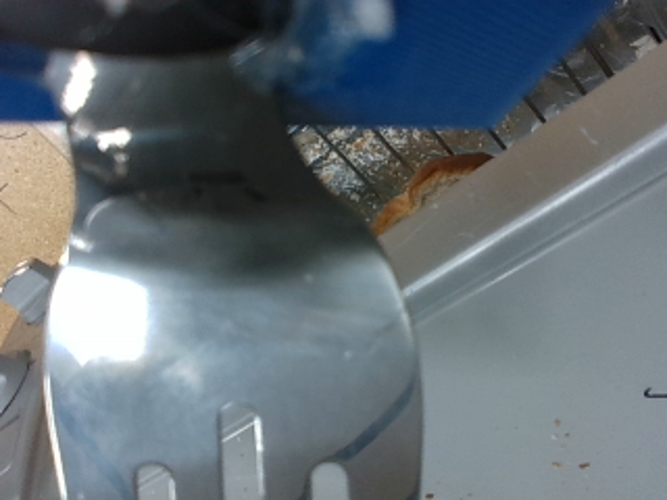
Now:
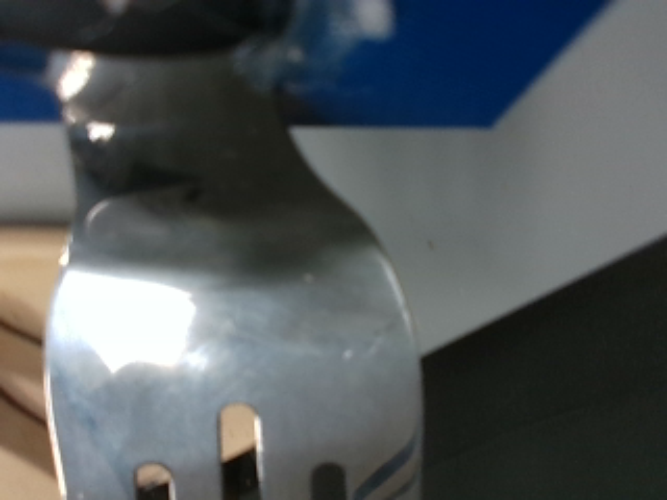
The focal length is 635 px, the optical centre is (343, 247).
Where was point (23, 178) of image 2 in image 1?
out of view
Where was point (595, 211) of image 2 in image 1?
out of view
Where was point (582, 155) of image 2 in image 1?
out of view
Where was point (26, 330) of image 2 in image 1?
out of view
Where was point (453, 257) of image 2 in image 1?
out of view
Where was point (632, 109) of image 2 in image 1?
out of view
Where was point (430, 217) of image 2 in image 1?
out of view
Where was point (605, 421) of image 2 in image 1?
out of view
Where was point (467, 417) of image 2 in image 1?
out of view
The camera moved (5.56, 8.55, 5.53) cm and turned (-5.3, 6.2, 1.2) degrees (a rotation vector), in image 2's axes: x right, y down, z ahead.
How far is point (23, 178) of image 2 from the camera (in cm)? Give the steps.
Same point in image 1: out of view, so can't triangulate
Depth ≈ 17.0 cm
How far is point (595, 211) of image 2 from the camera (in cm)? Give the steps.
Same point in image 1: out of view, so can't triangulate
Depth ≈ 18.4 cm
